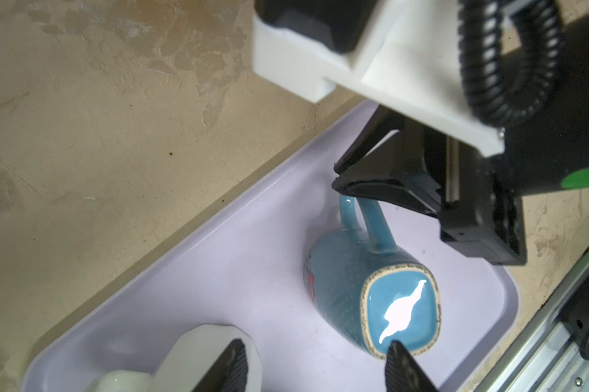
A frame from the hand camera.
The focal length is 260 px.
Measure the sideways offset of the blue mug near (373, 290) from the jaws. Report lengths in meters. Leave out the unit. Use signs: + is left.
-0.027

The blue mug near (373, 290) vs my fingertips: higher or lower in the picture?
higher

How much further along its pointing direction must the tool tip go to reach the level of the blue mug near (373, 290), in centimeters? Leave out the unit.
4.0

